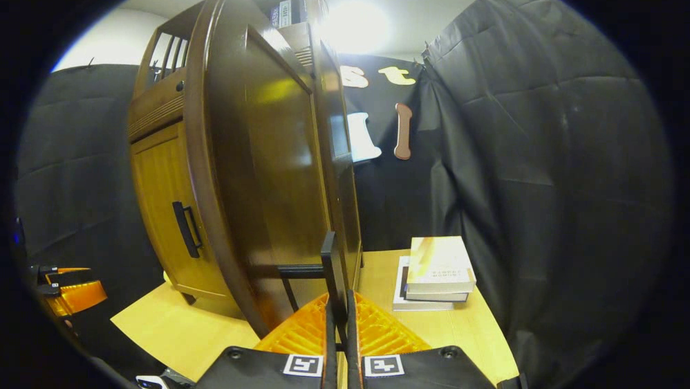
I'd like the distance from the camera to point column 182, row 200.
Roughly 0.400 meters from the viewpoint.

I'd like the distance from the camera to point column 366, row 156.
Roughly 0.854 meters from the viewpoint.

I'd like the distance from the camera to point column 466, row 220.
Roughly 1.069 meters from the viewpoint.

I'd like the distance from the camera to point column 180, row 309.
Roughly 0.516 meters from the viewpoint.

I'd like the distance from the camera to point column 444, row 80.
Roughly 1.031 meters from the viewpoint.

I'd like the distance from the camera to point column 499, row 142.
Roughly 0.701 meters from the viewpoint.

